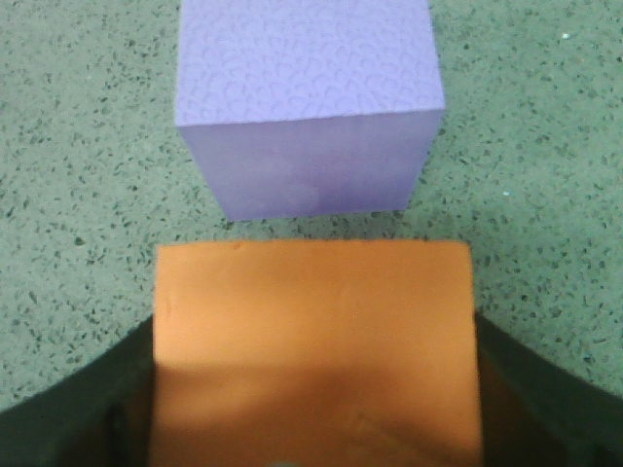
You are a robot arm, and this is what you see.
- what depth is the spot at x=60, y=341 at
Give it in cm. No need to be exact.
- About 15 cm
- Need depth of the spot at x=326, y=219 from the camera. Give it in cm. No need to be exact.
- About 16 cm
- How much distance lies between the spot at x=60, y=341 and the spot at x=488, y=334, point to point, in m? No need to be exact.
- About 0.13 m
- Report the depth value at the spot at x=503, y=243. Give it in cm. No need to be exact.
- About 15 cm
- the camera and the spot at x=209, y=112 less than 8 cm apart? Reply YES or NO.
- NO
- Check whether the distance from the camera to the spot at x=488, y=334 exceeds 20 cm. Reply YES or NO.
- NO
